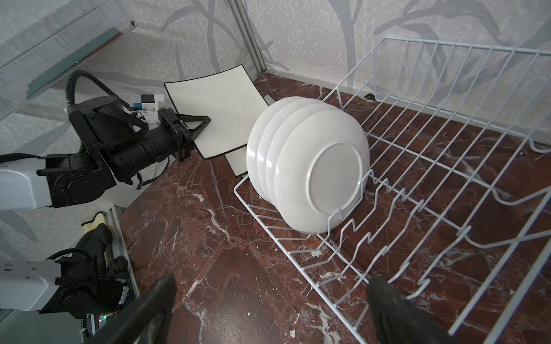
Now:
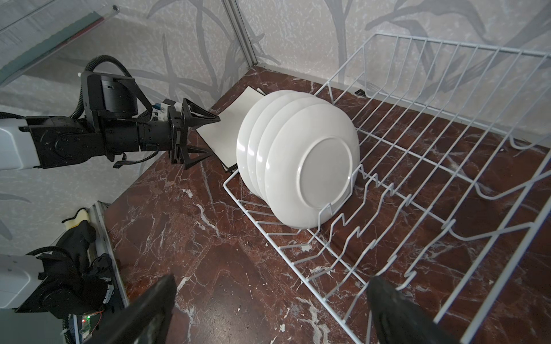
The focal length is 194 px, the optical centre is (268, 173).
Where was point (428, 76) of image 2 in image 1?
[440, 79]
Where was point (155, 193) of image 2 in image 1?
[168, 198]
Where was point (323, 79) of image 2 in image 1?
[332, 84]
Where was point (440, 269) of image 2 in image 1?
[456, 277]
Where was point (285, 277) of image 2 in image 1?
[295, 282]
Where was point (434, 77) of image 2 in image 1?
[447, 80]
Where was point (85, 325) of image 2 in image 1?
[102, 325]
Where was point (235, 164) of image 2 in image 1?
[245, 170]
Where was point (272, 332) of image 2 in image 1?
[282, 338]
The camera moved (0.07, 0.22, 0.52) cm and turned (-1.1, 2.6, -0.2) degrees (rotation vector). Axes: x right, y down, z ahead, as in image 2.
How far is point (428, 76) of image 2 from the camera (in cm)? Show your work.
Same point in image 1: (440, 79)
Lens distortion: small, but non-square pixels can throw off triangulation
Depth: about 40.3 cm
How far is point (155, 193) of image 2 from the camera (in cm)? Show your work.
Same point in image 1: (168, 198)
Lens distortion: small
With the camera's turn undone = (168, 198) rotated by (1.1, -2.6, 0.2) degrees = (157, 194)
Disparity in x = 157 - 155 = 2 px, too small to triangulate
Depth: about 56.7 cm
